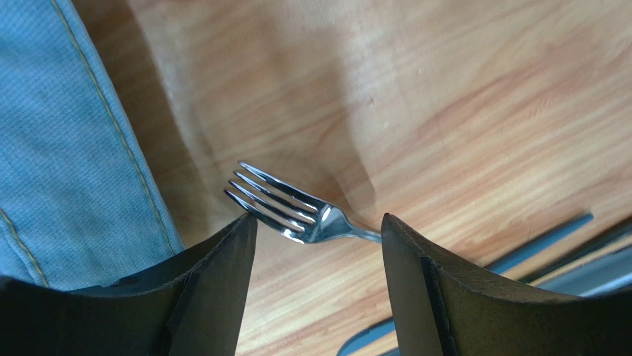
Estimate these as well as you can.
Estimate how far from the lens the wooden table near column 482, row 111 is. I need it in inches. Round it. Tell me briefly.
Maybe 6 inches.
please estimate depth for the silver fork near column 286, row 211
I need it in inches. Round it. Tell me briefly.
About 6 inches.
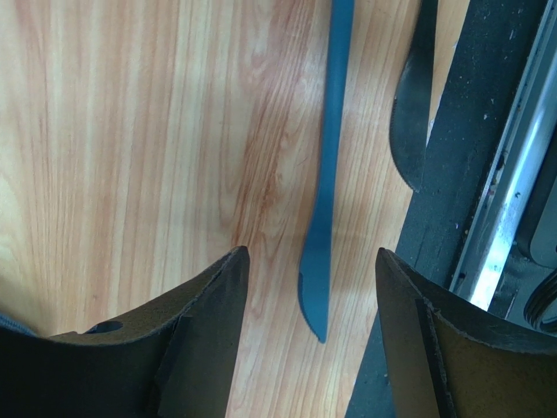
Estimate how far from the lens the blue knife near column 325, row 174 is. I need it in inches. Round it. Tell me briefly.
Maybe 6 inches.
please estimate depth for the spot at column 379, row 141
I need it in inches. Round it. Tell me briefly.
About 6 inches.
